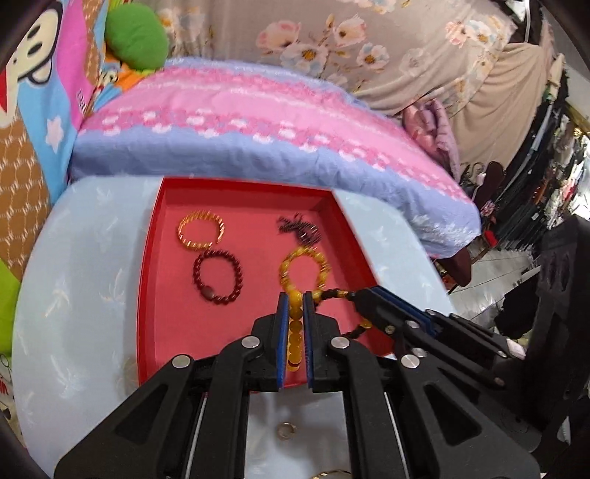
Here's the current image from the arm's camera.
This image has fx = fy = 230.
<question>Depth to the red tray at 151,295, please. No need to be exact. Tell me briefly.</question>
<answer>It's roughly 18 centimetres from the lens.</answer>
<question>Depth to the surface at 338,313, please. No need to be exact. Tell me briefly.</question>
<answer>It's roughly 26 centimetres from the lens.</answer>
<question>Depth to the surface at 148,281, please. No need to be exact. Tell me briefly.</question>
<answer>It's roughly 18 centimetres from the lens.</answer>
<question>Depth to the surface at 284,75, please. No need to be exact. Tell me briefly.</question>
<answer>It's roughly 83 centimetres from the lens.</answer>
<question>Depth to the surface at 197,251, please. No need to be exact. Tell me briefly.</question>
<answer>It's roughly 25 centimetres from the lens.</answer>
<question>Depth to the surface at 394,369, please. No need to be exact. Tell me briefly.</question>
<answer>It's roughly 7 centimetres from the lens.</answer>
